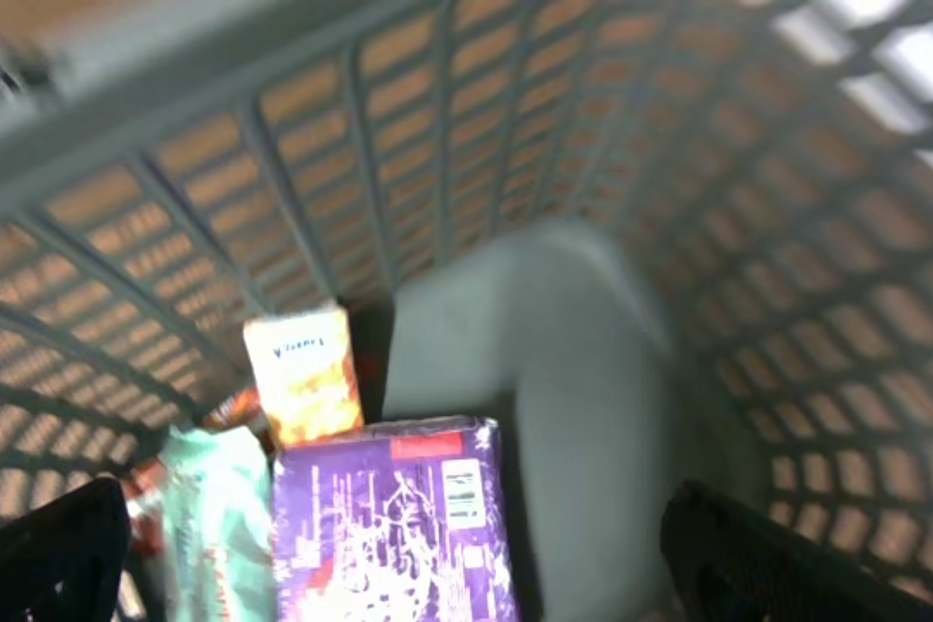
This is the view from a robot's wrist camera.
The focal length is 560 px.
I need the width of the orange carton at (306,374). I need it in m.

Just about 0.055 m.

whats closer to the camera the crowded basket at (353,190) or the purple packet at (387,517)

That would be the crowded basket.

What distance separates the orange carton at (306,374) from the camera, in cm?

31.7 cm, roughly.

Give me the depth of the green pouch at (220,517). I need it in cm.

Around 29.7 cm.

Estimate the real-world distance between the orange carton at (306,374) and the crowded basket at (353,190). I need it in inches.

About 4.7 in apart.

